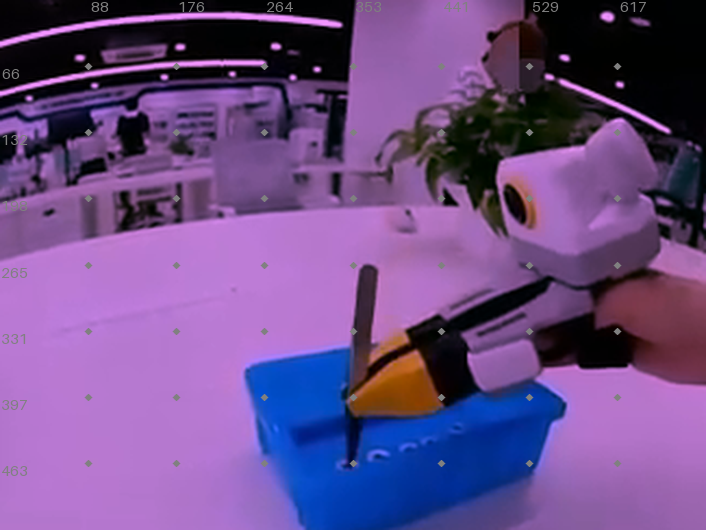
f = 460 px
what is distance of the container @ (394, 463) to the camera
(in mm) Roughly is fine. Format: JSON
{"result_mm": 197}
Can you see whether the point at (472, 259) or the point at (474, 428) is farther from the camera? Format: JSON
{"result": "point at (472, 259)"}
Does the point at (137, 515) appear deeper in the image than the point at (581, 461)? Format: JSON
{"result": false}
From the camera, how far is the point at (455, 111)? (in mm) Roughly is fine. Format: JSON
{"result_mm": 772}
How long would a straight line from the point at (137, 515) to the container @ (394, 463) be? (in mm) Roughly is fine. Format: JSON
{"result_mm": 153}
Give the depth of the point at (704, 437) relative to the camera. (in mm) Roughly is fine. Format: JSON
{"result_mm": 287}
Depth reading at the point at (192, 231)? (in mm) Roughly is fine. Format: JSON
{"result_mm": 970}
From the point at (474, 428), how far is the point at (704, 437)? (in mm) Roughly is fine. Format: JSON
{"result_mm": 258}
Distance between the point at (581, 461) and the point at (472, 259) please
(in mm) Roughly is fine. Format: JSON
{"result_mm": 551}
